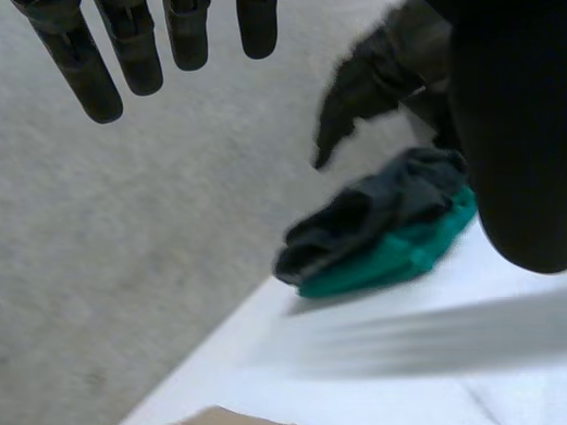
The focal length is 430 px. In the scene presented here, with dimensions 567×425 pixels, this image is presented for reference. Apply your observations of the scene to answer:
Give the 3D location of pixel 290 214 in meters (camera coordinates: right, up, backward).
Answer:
(0.014, -0.005, -0.982)

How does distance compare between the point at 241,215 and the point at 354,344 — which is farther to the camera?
the point at 241,215

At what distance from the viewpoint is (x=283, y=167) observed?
1018 mm

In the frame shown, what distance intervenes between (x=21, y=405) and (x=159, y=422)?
175 millimetres

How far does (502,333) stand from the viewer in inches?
13.12

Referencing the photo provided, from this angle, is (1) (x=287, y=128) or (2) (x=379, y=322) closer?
(2) (x=379, y=322)

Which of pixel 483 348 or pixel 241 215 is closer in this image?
pixel 483 348

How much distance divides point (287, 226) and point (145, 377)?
45.2 cm

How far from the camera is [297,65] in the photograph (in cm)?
119.4

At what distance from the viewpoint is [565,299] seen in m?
0.331

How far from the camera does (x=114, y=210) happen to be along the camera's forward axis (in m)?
0.687

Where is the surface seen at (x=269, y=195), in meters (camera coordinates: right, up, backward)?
(-0.032, 0.039, -0.955)

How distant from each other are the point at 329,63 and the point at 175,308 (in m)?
0.925

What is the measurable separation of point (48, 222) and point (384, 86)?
54.2 centimetres

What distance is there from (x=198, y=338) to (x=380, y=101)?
1.900ft

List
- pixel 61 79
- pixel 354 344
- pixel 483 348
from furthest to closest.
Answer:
pixel 61 79 > pixel 354 344 > pixel 483 348

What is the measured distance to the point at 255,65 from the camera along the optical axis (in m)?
1.061

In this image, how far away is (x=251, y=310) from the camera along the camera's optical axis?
73.1 centimetres

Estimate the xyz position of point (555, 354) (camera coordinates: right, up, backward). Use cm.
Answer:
(18.1, -9.5, -28.7)

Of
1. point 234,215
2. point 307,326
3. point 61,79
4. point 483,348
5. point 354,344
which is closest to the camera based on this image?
point 483,348

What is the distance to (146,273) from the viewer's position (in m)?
0.692

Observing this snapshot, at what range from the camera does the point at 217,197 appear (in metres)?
0.848

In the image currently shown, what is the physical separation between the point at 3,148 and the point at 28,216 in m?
0.106
